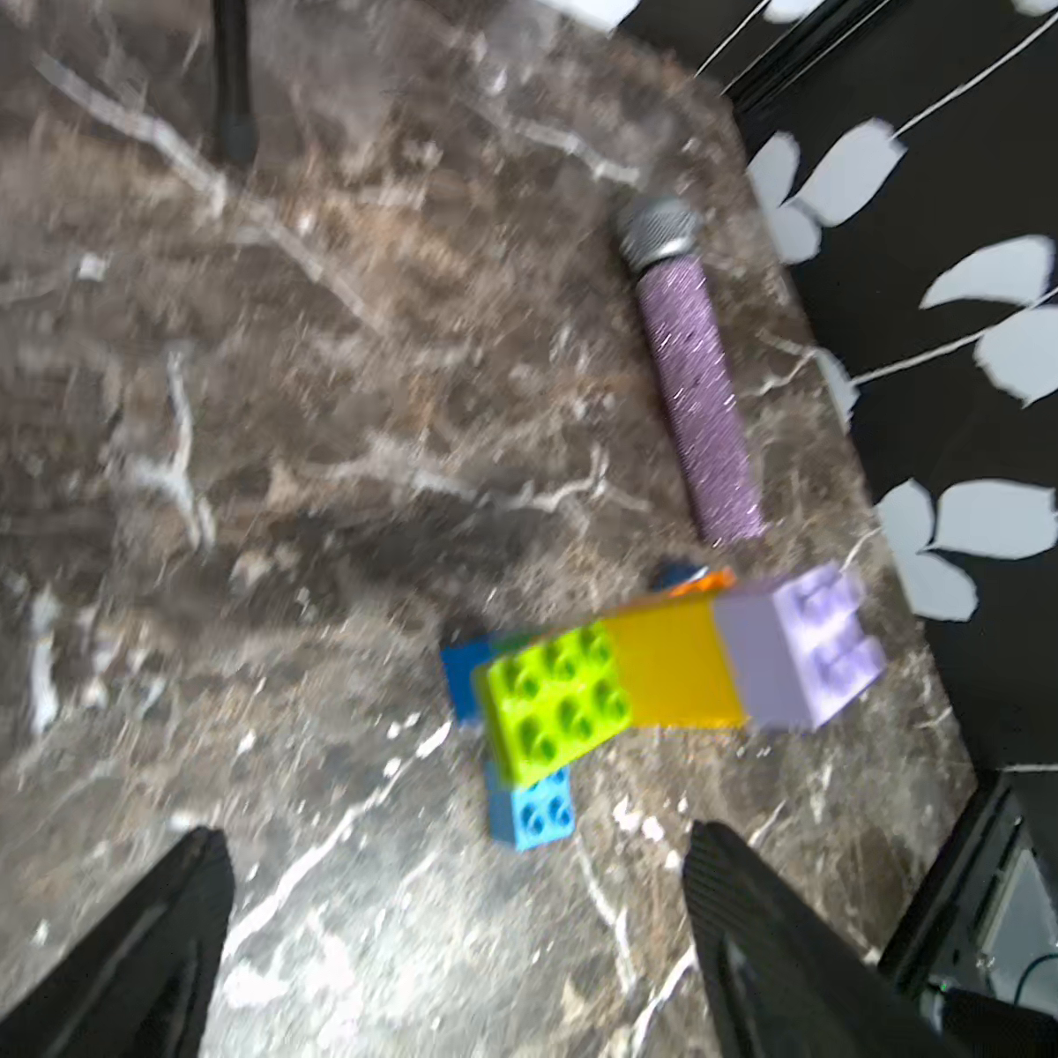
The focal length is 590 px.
What's the end-to-end length of the glittery pink microphone at x=695, y=385 in centimeters?
22.6
Identify the one closer to the camera: the glittery pink microphone at x=695, y=385 or the green toy block at x=615, y=681.
green toy block
